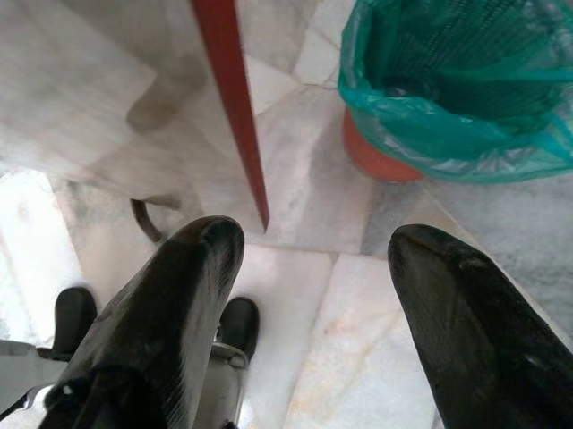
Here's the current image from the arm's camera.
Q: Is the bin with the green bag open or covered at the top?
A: It is open at the top.
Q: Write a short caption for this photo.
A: Gripper above a marble floor near a bin
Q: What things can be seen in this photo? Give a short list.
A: Lined bin, marble floor, black gripper fingers, red-edged panel
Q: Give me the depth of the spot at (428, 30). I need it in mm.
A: 518
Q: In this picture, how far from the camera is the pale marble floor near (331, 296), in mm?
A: 640
